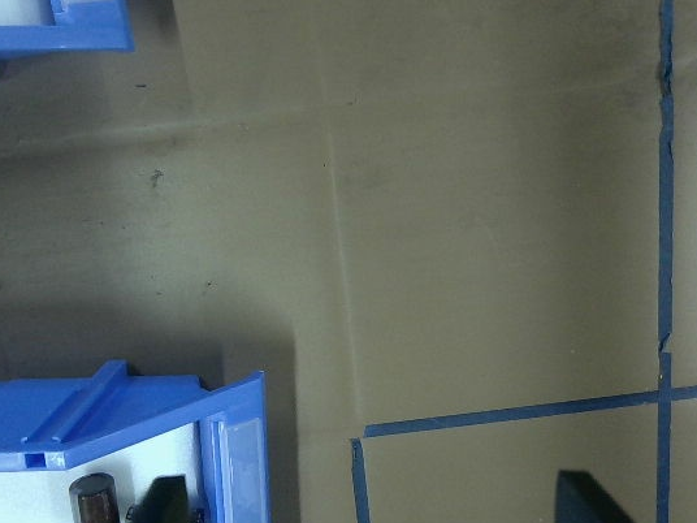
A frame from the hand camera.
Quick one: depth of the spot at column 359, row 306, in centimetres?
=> 43.9 centimetres
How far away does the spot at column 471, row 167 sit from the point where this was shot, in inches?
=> 16.7 inches
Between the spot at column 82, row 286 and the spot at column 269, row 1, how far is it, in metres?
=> 0.236 metres
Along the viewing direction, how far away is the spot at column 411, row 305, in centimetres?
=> 44.1 centimetres
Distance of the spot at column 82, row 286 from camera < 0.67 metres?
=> yes
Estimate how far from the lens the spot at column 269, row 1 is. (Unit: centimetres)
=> 39.5 centimetres
